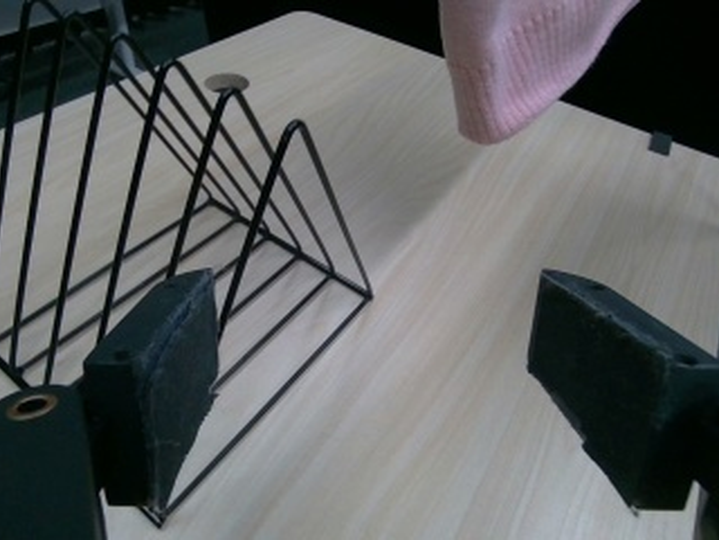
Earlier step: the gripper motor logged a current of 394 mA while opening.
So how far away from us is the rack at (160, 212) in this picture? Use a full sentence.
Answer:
The rack at (160, 212) is at a depth of 386 mm.
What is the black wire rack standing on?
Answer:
A light wood-grain table
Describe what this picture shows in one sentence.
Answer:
Two dark gripper jaws are open over a light wood-grain table, with a black wire rack on the left and a pink ribbed knit item at the top.
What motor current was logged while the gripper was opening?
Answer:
394 mA
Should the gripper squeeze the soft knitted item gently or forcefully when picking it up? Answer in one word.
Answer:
Gently
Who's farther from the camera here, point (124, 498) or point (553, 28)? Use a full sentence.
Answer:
Between point (553, 28) and point (124, 498), the one that lies farther from the camera is point (553, 28).
